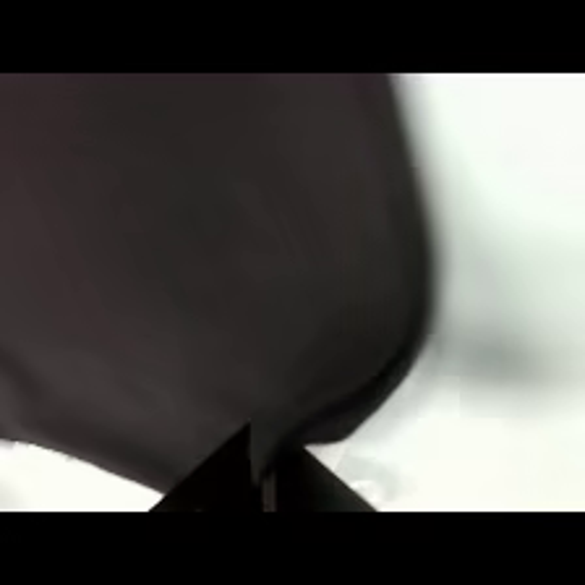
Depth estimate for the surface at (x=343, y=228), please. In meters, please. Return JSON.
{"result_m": 0.145}
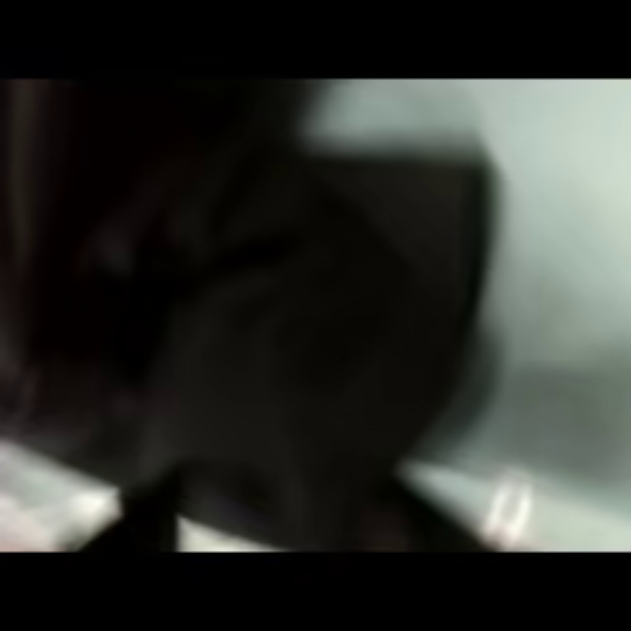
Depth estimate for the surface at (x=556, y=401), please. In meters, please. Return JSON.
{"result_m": 0.137}
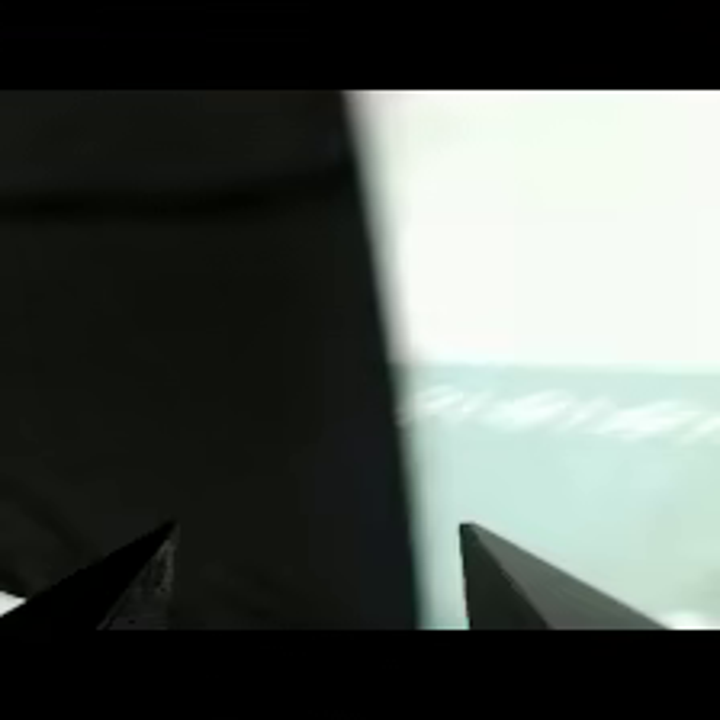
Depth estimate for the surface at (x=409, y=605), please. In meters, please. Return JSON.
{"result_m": 0.307}
